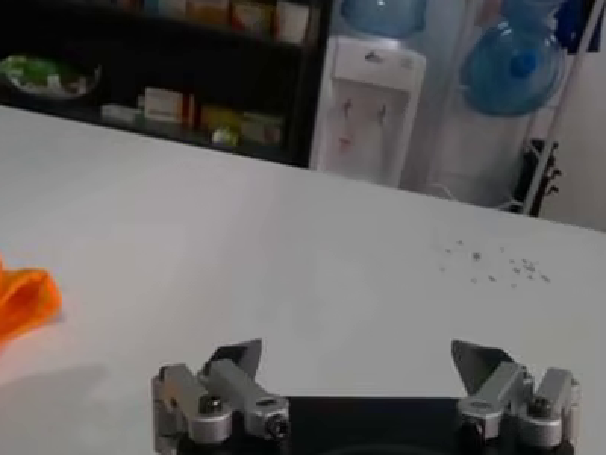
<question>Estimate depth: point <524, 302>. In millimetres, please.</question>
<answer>About 435 millimetres.</answer>
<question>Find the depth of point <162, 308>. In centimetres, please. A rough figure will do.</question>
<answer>About 36 centimetres.</answer>
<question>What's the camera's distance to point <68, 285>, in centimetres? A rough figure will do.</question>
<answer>About 37 centimetres.</answer>
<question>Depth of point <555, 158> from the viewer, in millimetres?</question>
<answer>About 1783 millimetres.</answer>
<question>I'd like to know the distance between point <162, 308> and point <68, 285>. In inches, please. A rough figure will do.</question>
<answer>About 3 inches.</answer>
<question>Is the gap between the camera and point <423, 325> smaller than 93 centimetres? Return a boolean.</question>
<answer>True</answer>
